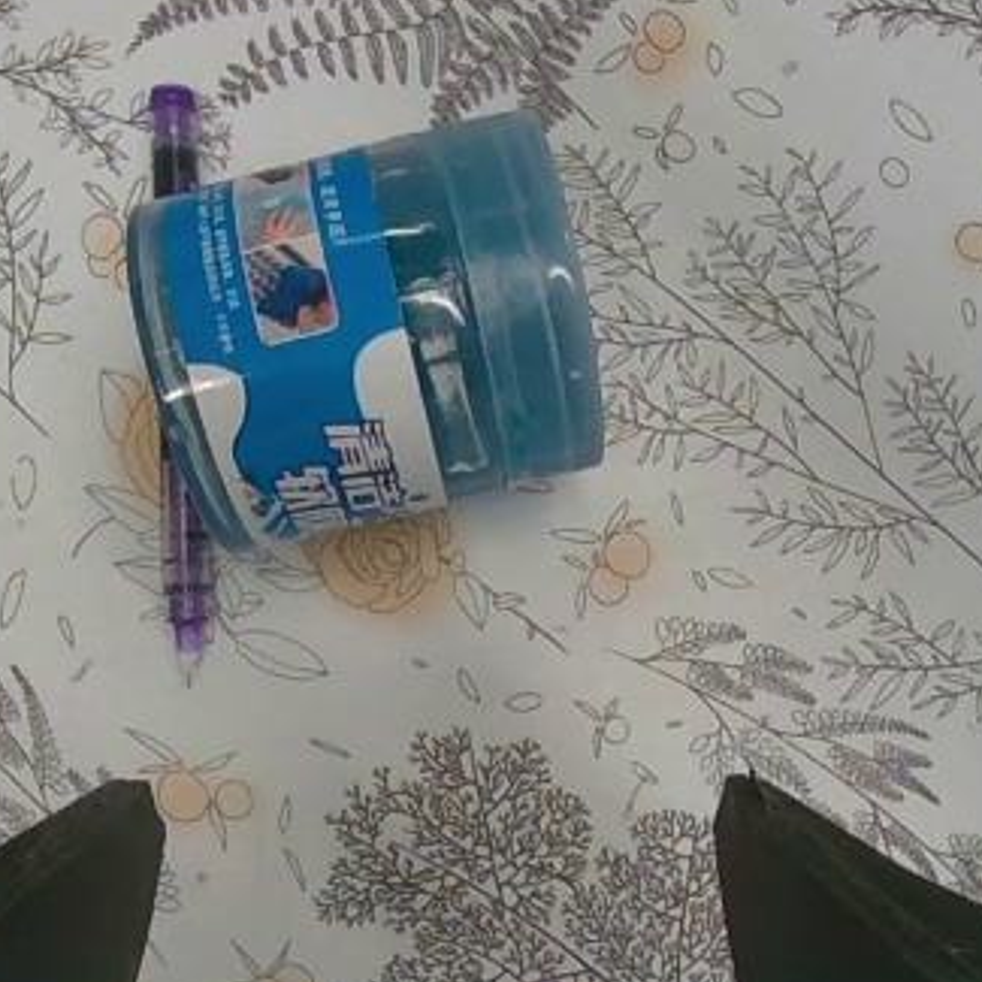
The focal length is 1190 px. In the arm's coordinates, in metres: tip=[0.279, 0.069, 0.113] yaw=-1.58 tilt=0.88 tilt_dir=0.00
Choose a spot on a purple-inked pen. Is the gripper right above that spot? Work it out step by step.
Purple-inked pen: at (173, 104)
Spot straight below the gripper: (447, 747)
Offset right in the image ≈ -0.056 m
Offset up in the image ≈ 0.131 m
Image right, in the arm's axes = (cos(yaw), sin(yaw)) = (cos(-1.58), sin(-1.58)) = (-0.009, -1.000)
Image up, in the arm's axes = (-sin(yaw), cos(yaw)) = (1.000, -0.009)
Move = offset right * image right + offset up * image up = -0.056 * (-0.009, -1.000) + 0.131 * (1.000, -0.009) = (0.132, 0.055) m
Goal = tip + move = (0.279, 0.069) + (0.132, 0.055) = (0.411, 0.124) m
Distance to move = sqrt(0.132^2 + 0.055^2) = 0.143 m
Lined up (within 0.02 m)? 0.143 >= 0.02, so no
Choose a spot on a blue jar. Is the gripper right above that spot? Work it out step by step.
Blue jar: at (367, 315)
Spot straight below the gripper: (447, 747)
Offset right in the image ≈ -0.012 m
Offset up in the image ≈ 0.072 m
Image right, in the arm's axes = (cos(yaw), sin(yaw)) = (cos(-1.58), sin(-1.58)) = (-0.009, -1.000)
Image up, in the arm's axes = (-sin(yaw), cos(yaw)) = (1.000, -0.009)
Move = offset right * image right + offset up * image up = -0.012 * (-0.009, -1.000) + 0.072 * (1.000, -0.009) = (0.072, 0.011) m
Goal = tip + move = (0.279, 0.069) + (0.072, 0.011) = (0.351, 0.080) m
Distance to move = sqrt(0.072^2 + 0.011^2) = 0.073 m
Lined up (within 0.02 m)? 0.073 >= 0.02, so no
